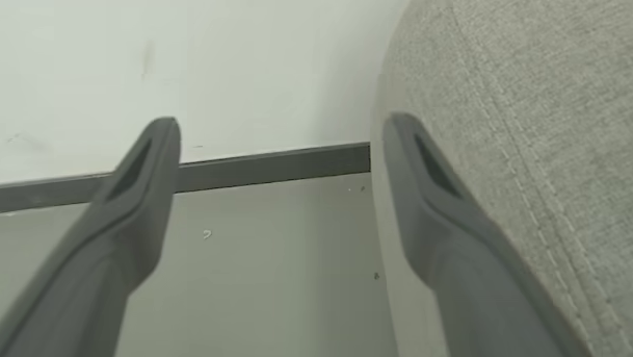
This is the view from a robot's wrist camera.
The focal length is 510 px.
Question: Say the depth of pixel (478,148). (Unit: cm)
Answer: ~18.9 cm

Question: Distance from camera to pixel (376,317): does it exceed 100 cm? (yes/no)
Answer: no

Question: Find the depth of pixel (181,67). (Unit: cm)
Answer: ~46.6 cm

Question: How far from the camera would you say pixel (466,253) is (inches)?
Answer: ~3.2 in

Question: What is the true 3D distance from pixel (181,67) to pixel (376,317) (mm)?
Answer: ~290 mm

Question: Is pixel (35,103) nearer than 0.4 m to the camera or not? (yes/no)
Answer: no

